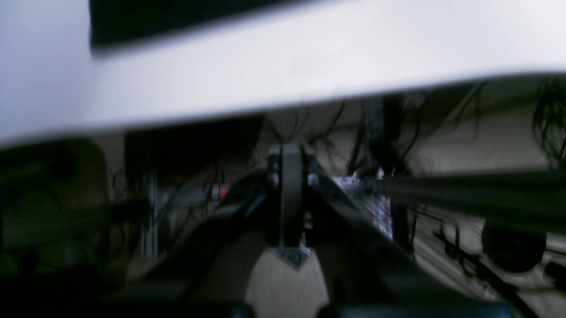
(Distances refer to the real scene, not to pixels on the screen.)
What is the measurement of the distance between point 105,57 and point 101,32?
20 millimetres

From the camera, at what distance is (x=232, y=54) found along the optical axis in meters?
0.176

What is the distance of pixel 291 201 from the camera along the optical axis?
0.312ft

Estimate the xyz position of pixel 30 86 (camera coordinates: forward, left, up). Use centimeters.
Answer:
(18.9, 20.7, 6.1)

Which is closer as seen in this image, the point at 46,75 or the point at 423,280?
the point at 423,280

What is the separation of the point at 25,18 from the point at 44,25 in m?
0.017

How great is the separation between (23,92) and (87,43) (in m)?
0.067

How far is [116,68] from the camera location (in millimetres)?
183

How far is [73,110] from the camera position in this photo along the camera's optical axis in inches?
7.35

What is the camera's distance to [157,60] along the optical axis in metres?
0.180

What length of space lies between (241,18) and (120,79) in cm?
10.3

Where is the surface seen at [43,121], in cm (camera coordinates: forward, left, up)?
(18.9, 19.5, 3.2)

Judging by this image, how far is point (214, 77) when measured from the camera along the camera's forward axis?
6.95 inches

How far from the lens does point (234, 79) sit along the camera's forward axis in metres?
0.175

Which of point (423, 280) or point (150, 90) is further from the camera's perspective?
point (150, 90)

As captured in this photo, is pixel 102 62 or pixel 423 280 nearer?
pixel 423 280

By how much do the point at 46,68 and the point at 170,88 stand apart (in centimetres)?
10.6

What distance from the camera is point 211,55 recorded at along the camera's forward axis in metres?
0.177

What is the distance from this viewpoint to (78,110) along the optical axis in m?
0.186

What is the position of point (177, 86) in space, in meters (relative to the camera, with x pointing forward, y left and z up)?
(0.179, 0.082, 0.056)
